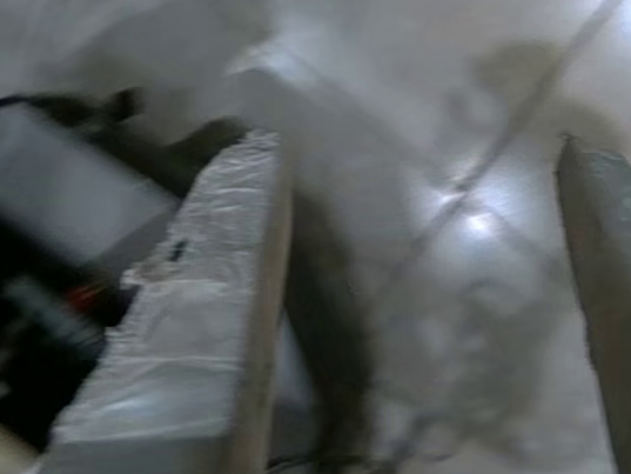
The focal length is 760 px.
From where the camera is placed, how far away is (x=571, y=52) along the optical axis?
0.659 m

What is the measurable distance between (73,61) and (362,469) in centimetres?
56.2

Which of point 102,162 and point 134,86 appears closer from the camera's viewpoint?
point 102,162

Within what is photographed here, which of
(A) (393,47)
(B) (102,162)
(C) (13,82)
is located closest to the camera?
(B) (102,162)

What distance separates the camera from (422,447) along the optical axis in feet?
2.690

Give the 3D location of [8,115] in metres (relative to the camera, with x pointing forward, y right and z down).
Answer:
(0.615, -0.245, -0.097)

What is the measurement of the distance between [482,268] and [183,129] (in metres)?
0.354

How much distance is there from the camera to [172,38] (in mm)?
810

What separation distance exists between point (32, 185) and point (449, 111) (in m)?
0.376

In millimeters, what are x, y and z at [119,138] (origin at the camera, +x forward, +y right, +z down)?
(602, -154, -78)

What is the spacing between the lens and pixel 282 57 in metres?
0.767

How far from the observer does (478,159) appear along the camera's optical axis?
2.351ft

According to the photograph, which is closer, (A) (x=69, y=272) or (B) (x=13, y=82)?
(A) (x=69, y=272)

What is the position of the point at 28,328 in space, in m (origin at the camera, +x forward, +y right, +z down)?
(0.657, -0.242, 0.077)

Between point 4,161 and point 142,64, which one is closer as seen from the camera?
point 4,161

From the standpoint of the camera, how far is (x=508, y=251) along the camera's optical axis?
727 mm

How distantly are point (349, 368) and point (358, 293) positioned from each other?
0.087m

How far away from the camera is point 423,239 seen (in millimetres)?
758

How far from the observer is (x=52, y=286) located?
0.637 m

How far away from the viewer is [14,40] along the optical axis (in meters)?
0.886

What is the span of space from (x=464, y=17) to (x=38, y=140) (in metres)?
0.388

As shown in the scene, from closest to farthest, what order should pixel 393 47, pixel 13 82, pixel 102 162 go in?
pixel 102 162
pixel 393 47
pixel 13 82

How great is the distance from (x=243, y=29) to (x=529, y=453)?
0.525 meters
